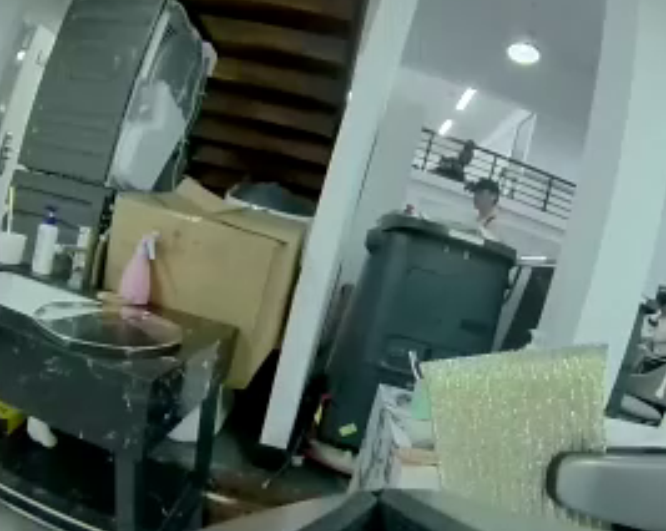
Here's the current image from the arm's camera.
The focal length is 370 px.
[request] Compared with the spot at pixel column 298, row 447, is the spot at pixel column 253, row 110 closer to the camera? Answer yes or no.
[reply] no
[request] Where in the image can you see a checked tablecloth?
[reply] not found
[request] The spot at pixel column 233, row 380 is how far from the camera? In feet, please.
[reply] 4 feet
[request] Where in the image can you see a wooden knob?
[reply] wooden knob not visible
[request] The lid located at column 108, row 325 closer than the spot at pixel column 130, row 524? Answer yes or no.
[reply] no
